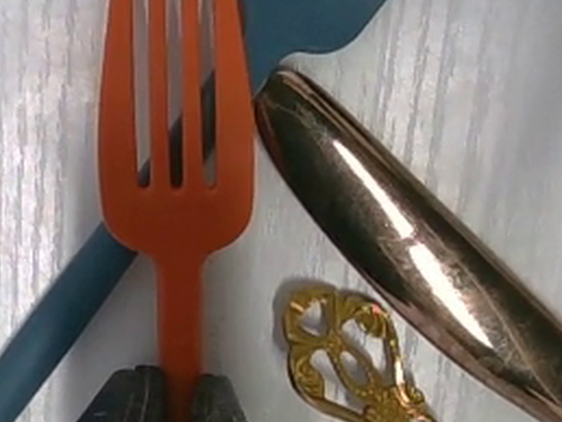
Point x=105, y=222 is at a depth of 12.6 cm.
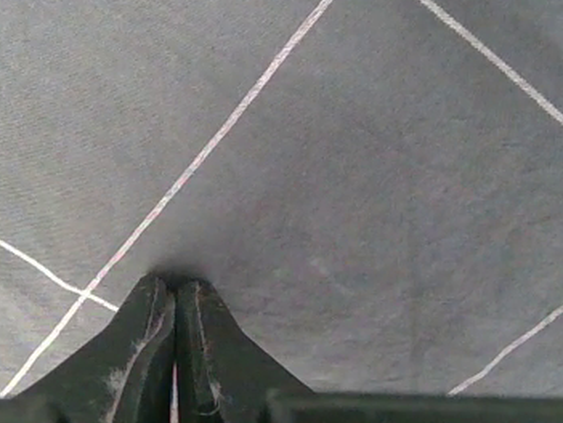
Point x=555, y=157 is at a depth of 12.5 cm.
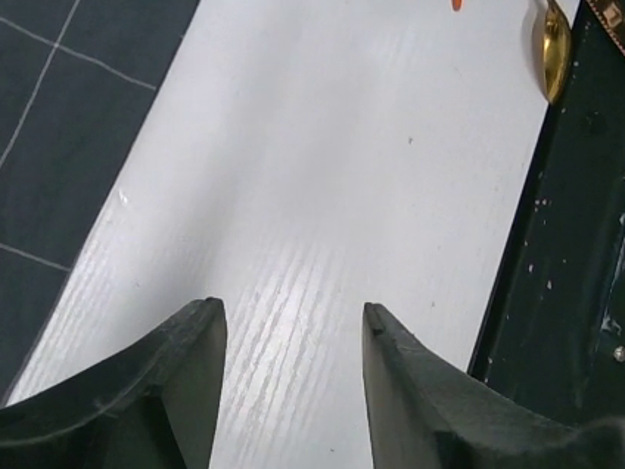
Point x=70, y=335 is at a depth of 23.8 cm.
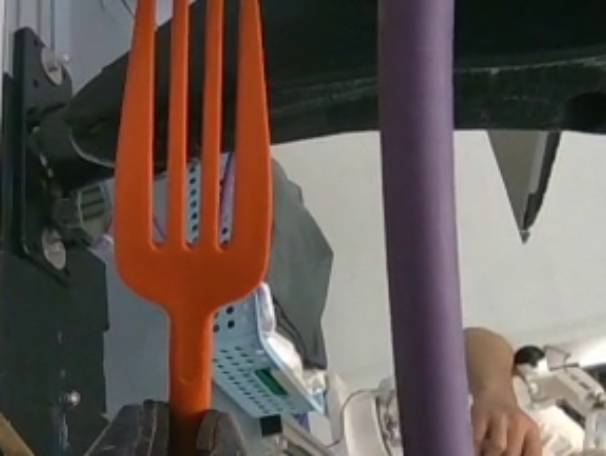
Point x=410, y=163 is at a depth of 8.2 cm.
